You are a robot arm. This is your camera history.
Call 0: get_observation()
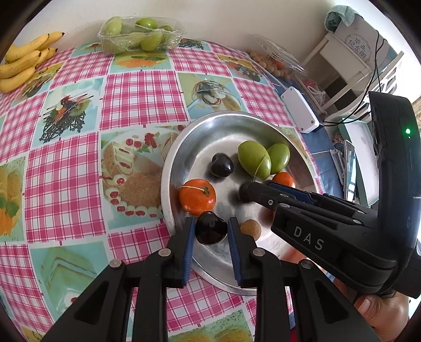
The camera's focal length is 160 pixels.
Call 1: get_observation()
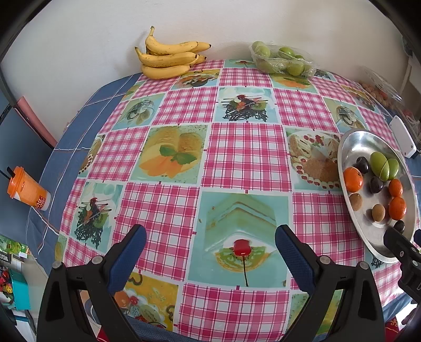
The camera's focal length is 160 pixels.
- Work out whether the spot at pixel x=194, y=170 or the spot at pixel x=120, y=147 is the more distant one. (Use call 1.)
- the spot at pixel x=120, y=147
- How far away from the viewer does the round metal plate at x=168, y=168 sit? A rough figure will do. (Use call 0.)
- around 15 cm
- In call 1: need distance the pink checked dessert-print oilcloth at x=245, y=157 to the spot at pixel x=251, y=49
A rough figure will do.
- around 35 cm
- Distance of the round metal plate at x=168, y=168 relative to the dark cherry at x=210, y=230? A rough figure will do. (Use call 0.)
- around 7 cm
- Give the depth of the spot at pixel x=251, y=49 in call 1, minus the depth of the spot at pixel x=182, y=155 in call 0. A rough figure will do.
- 16 cm
